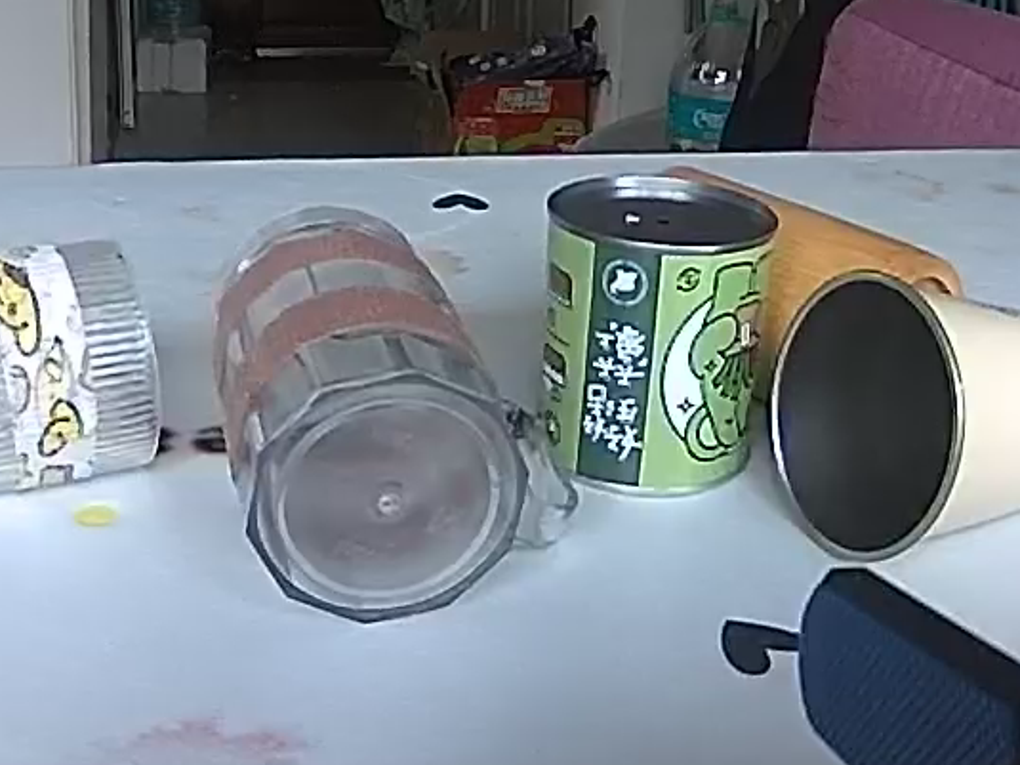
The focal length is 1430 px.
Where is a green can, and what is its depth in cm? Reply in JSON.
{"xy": [656, 271], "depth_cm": 40.9}
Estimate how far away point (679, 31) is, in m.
2.659
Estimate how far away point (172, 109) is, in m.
4.022
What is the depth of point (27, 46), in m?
2.654
